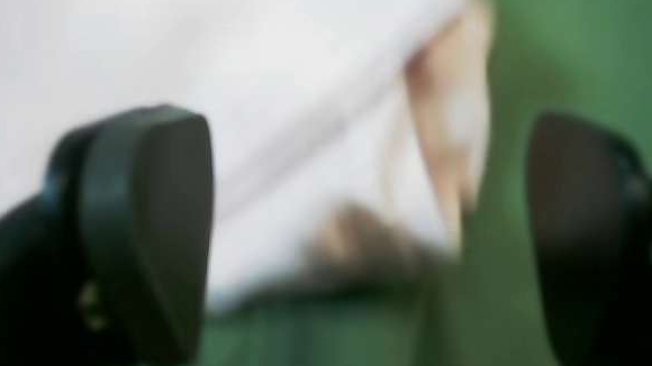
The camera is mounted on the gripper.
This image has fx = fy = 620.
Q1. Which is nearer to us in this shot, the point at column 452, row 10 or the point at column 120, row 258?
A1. Of the point at column 452, row 10 and the point at column 120, row 258, the lower depth value goes to the point at column 120, row 258.

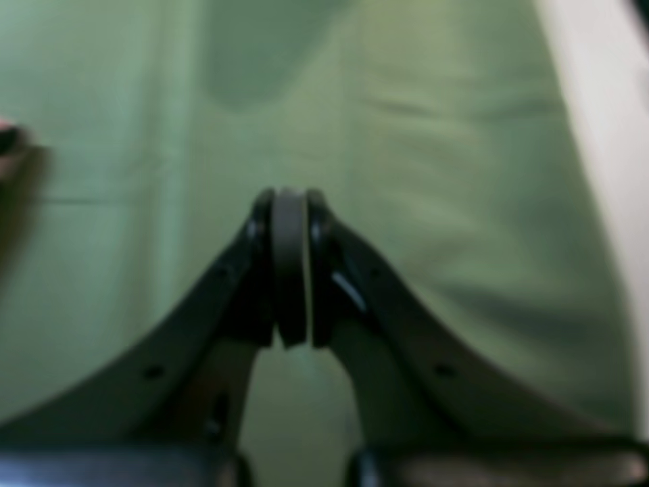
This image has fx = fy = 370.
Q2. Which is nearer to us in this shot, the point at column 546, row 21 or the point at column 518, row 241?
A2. Of the point at column 546, row 21 and the point at column 518, row 241, the lower depth value goes to the point at column 518, row 241.

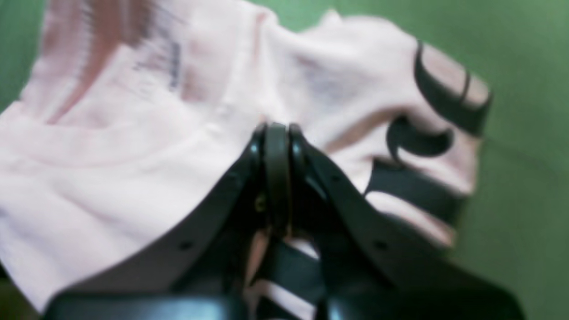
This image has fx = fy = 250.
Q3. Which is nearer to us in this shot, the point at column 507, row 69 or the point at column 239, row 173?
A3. Of the point at column 507, row 69 and the point at column 239, row 173, the lower depth value goes to the point at column 239, row 173.

